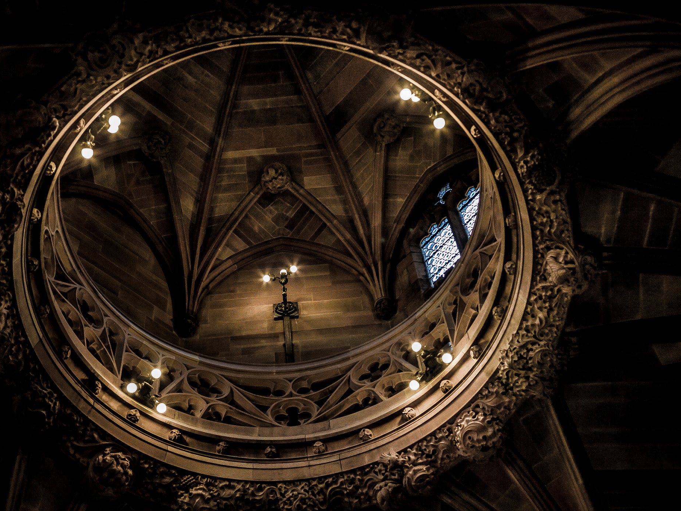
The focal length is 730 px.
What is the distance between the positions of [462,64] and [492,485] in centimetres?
631

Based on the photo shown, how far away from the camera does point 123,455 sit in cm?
1056

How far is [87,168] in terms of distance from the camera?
15.4m

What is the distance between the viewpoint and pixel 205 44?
32.4 ft

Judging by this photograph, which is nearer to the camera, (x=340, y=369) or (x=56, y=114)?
(x=56, y=114)

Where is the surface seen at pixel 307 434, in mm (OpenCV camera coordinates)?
(-544, 2922, 11969)

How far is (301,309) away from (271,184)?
3291mm

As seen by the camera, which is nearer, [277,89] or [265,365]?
[265,365]

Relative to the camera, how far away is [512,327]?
11.0 m

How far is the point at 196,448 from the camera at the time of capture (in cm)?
1141

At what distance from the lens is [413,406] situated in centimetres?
1177

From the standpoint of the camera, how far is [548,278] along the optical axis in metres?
10.6

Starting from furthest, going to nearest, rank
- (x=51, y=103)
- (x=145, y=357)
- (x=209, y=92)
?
(x=209, y=92) → (x=145, y=357) → (x=51, y=103)

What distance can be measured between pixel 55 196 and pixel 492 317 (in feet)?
24.1

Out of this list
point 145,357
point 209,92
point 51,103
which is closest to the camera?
point 51,103

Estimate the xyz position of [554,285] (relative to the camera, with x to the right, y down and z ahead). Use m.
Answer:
(3.10, 0.43, 10.59)

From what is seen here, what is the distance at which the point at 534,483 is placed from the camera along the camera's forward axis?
11.0 m

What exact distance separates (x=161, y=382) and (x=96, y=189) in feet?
16.7

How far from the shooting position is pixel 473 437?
10.7 meters

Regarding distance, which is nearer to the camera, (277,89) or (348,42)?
(348,42)

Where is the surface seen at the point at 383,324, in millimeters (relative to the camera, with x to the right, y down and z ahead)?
(902, 1443, 15248)

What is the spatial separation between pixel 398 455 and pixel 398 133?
306 inches

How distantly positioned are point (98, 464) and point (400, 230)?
8506 mm
